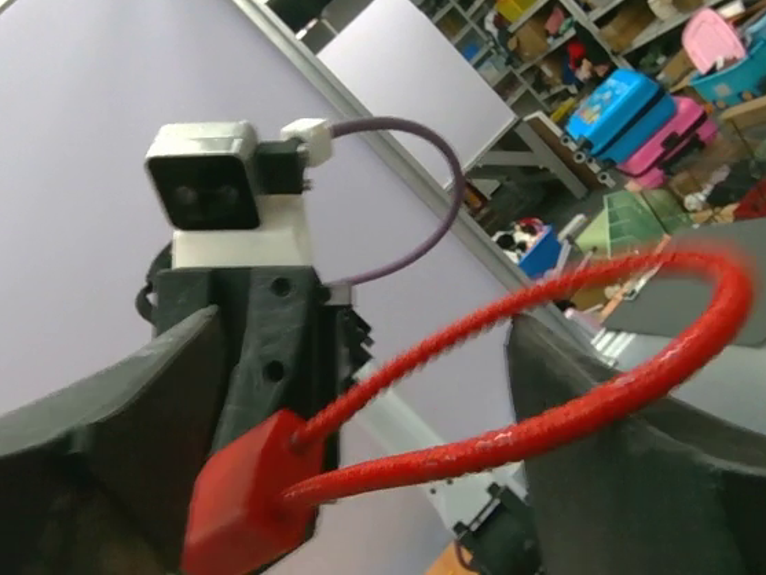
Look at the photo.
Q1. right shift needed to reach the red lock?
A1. No.

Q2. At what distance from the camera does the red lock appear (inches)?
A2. About 5.5 inches.

